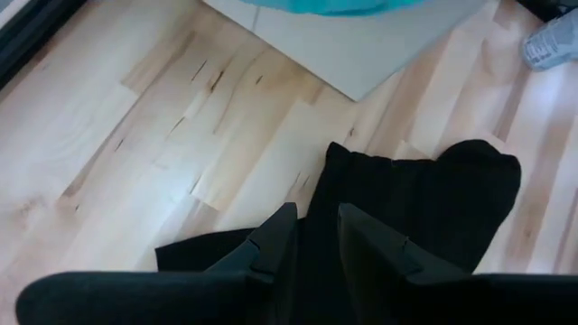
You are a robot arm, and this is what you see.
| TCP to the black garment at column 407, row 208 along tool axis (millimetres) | 192 |
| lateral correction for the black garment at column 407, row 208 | right |
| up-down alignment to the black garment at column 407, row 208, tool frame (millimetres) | 99 down |
